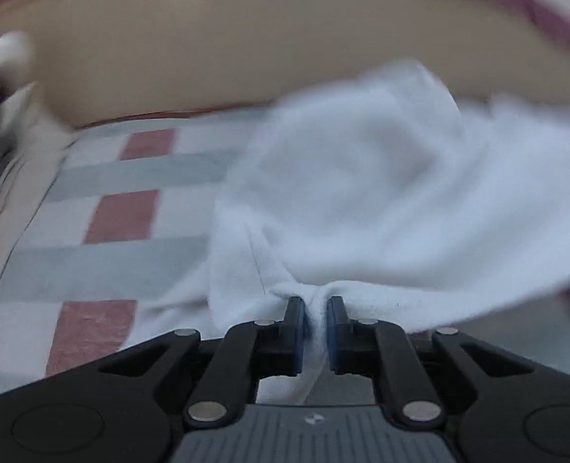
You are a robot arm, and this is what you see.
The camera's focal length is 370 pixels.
Q: How far is the checked sheet located at [121, 221] from where the picture was taken?
A: 14.1 in
Q: How far off is the spot at pixel [389, 421] from whoever took this picture?
A: 2.3 in
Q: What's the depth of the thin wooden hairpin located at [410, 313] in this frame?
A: I can't answer that: there isn't a thin wooden hairpin in the photo.
Q: Estimate the camera's range to the spot at pixel [242, 12].
A: 14.5 in
